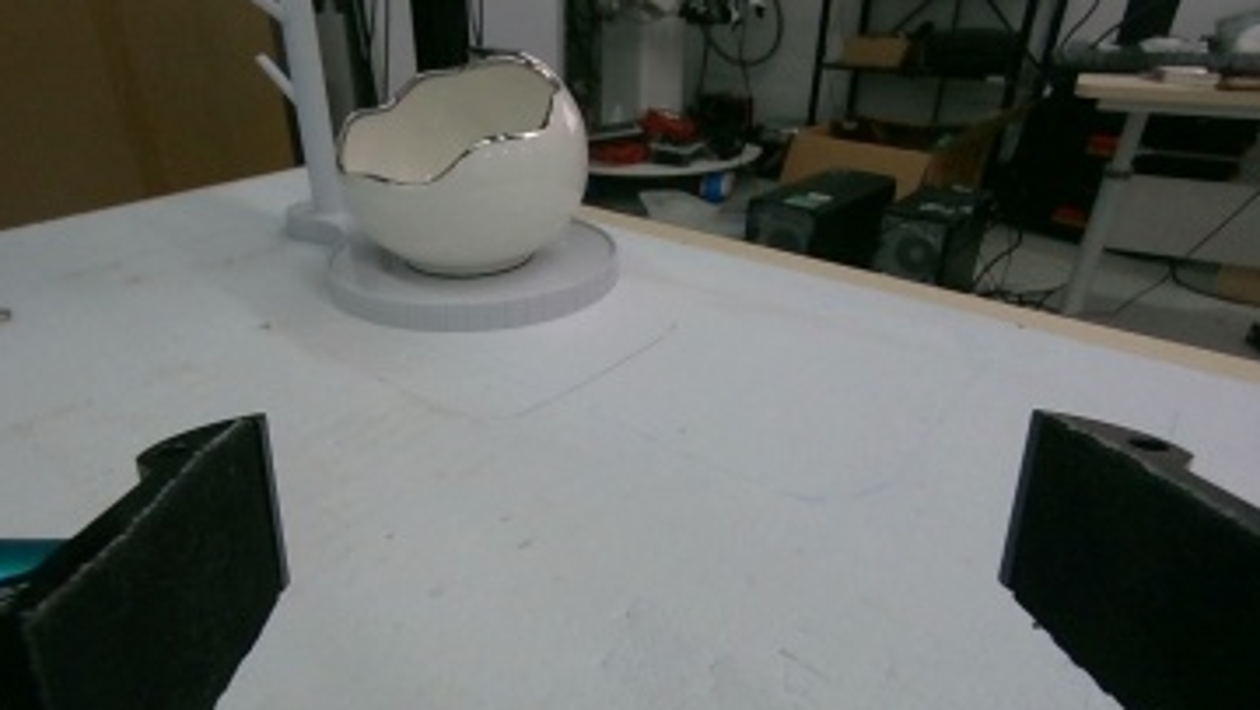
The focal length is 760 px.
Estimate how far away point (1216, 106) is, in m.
1.007
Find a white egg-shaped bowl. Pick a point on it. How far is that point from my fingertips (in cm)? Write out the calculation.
Where the fingertips would meet: pixel (619, 456), depth ≈ 11.2 cm
White egg-shaped bowl: pixel (505, 110), depth ≈ 42.6 cm
Ahead = object depth - fingertip depth = 42.6 - 11.2 = 31.4 cm
Right of the fingertips ≈ -3.9 cm
Down from the fingertips ≈ -17.6 cm
Total distance = sqrt(ahead^2 + right^2 + down^2) = sqrt(31.4^2 + (-3.9)^2 + (-17.6)^2) = 36.2 cm
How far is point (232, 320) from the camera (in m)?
0.401
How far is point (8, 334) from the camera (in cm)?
39.3
